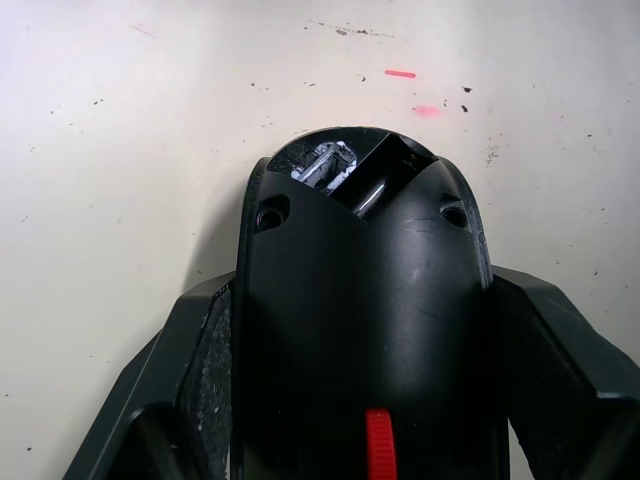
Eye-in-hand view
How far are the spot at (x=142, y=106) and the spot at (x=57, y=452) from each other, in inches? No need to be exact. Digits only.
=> 4
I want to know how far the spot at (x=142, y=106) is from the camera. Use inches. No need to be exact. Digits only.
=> 6
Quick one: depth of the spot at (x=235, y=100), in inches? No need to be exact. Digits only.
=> 6
